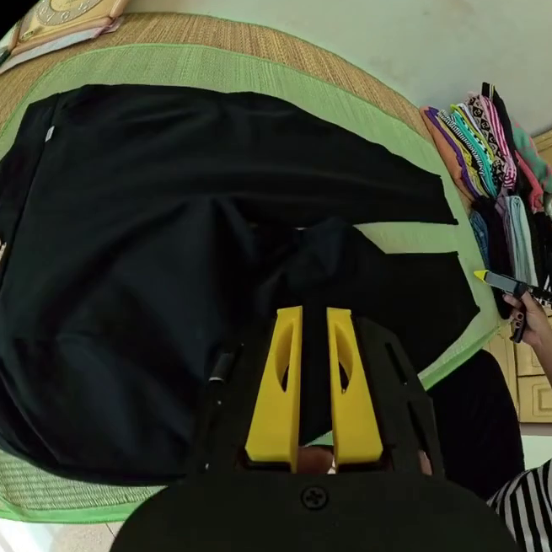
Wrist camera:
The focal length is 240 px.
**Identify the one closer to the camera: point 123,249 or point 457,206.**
Point 123,249

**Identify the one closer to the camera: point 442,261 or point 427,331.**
Point 427,331

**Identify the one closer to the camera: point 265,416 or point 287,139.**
Point 265,416

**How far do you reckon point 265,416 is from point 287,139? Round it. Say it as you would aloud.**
Thirty-eight centimetres

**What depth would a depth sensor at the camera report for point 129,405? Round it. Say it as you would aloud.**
Sixteen centimetres

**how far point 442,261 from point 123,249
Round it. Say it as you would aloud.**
Fifty-six centimetres

